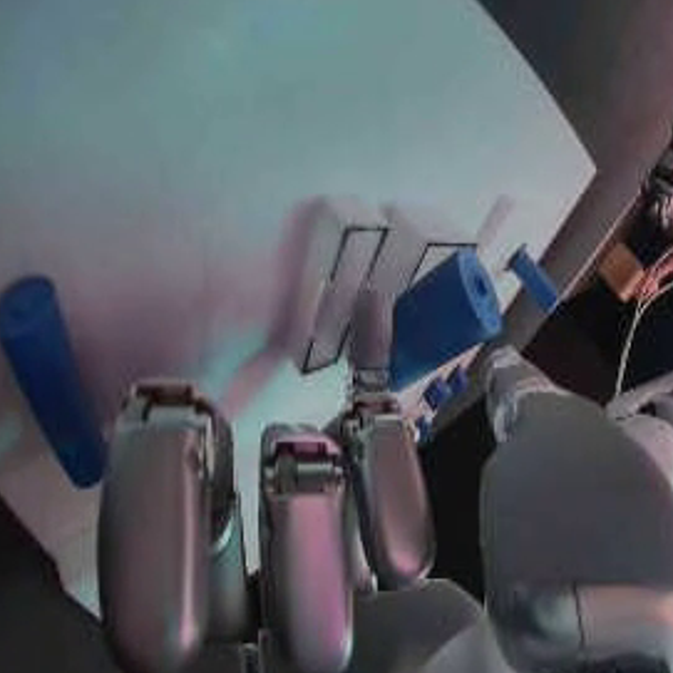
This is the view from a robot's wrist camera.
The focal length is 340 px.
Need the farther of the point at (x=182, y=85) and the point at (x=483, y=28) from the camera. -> The point at (x=483, y=28), it's more distant.
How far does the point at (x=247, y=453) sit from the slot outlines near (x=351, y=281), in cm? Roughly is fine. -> The distance is about 9 cm.
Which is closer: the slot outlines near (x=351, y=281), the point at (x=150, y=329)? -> Going with the point at (x=150, y=329).
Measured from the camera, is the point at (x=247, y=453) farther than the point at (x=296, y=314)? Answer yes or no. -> Yes.
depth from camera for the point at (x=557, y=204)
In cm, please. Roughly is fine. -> 22 cm, roughly.
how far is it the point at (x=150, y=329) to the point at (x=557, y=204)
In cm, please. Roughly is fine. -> Somewhere around 27 cm.
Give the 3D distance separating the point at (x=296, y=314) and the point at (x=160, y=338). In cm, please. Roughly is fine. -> About 5 cm apart.
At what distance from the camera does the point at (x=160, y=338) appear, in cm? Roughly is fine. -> Approximately 10 cm.
